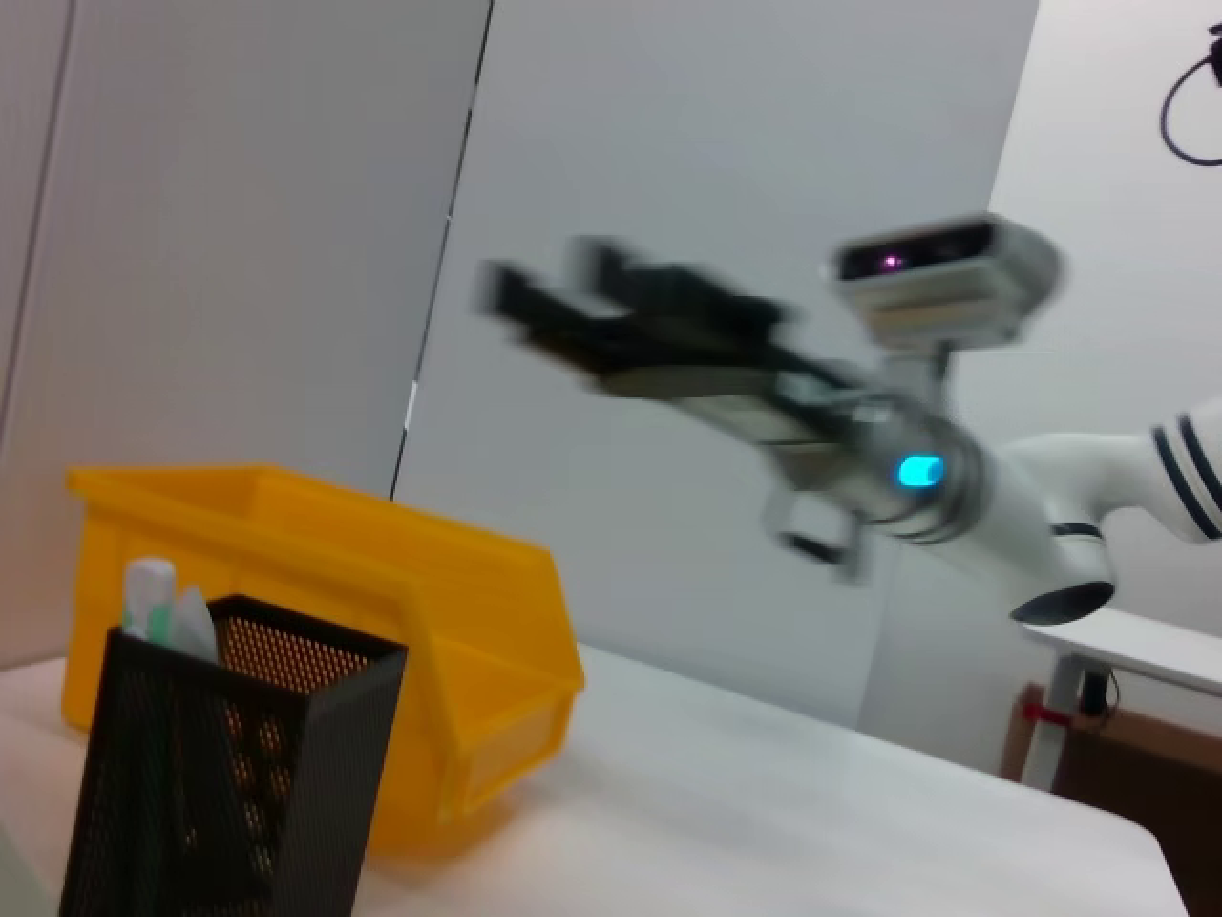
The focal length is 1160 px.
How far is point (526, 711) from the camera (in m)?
0.530
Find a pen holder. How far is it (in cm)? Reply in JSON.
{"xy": [235, 772], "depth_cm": 35.4}
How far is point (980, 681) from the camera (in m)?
2.776
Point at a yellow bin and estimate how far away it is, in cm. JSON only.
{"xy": [472, 600], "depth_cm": 59.9}
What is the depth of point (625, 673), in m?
0.852
